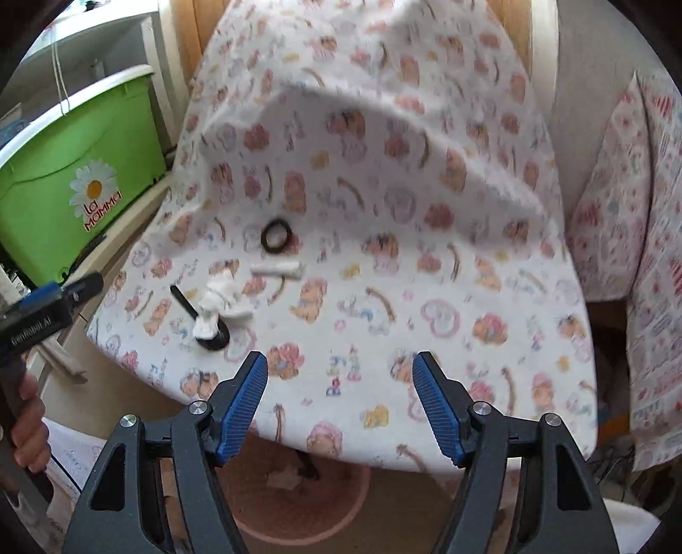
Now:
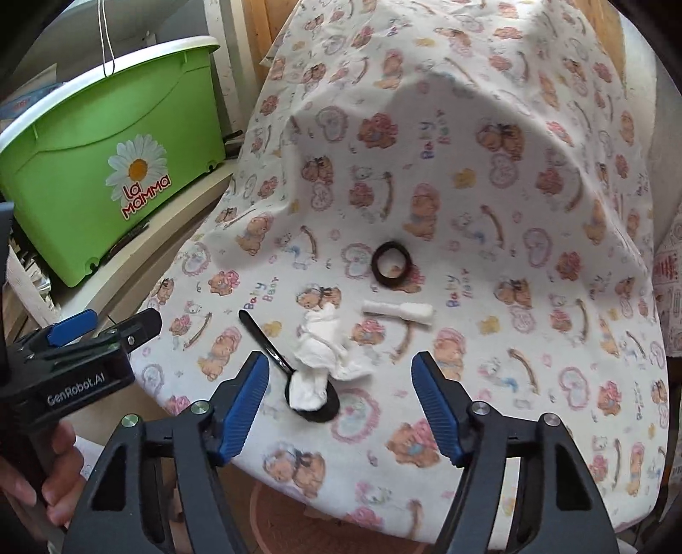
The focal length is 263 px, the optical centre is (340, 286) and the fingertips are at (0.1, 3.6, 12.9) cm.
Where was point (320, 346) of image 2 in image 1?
[215, 296]
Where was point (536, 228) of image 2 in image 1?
[394, 188]
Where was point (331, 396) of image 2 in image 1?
[221, 330]
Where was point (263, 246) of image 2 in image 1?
[189, 238]
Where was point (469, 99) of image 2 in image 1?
[316, 98]
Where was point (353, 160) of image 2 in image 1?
[242, 161]
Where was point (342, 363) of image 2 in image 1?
[229, 306]
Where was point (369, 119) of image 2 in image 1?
[249, 129]
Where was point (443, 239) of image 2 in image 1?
[313, 210]
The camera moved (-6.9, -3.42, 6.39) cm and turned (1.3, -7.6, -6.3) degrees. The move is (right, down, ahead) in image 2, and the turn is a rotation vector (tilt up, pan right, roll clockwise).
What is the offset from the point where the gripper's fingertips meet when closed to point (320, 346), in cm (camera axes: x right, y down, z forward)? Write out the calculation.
Match in image 1: (215, 296)
Lens distortion: too large to triangulate
Depth by eye: about 15.5 cm
Right of the camera = (x - centre x) * depth / focal length = (320 - 340) * 15.5 / 263 = -1.2 cm
Down from the camera = (y - centre y) * depth / focal length = (346 - 286) * 15.5 / 263 = 3.5 cm
From the fingertips = (right, down, depth) - fingertips = (-1.2, 3.5, 15.5) - (0.1, 3.6, 12.9) = (-1.3, -0.1, 2.6) cm
Between the fingers? no
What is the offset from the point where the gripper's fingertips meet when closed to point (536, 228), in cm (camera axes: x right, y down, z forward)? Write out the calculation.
Match in image 1: (394, 188)
Lens distortion: too large to triangulate
Depth by eye: about 17.1 cm
Right of the camera: about 16.4 cm
Down from the camera: about -4.9 cm
From the fingertips = (right, down, depth) - fingertips = (16.4, -4.9, 17.1) - (0.1, 3.6, 12.9) = (16.3, -8.5, 4.2) cm
Between the fingers? no
